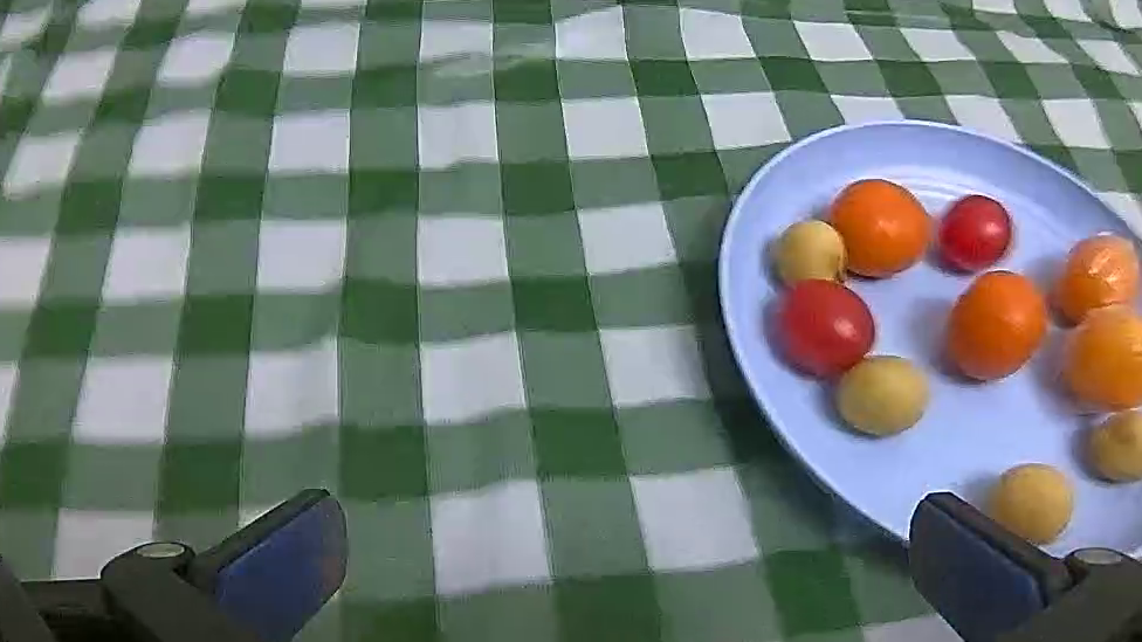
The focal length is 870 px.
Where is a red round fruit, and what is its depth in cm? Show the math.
Location: (823, 329)
Endpoints: (776, 328), (874, 328)
Apparent span = 874 - 776 = 98 px
Physical span ≈ 3.3 cm
Depth = focal length × physical span / apparent span = 870 × 3.3 / 98 = 29.3 cm
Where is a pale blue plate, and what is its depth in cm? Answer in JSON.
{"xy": [979, 429], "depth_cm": 28.0}
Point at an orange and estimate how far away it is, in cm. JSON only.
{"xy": [998, 318], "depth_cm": 27.3}
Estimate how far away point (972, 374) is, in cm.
28.4
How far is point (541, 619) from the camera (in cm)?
22.4
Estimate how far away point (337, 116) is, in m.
0.34
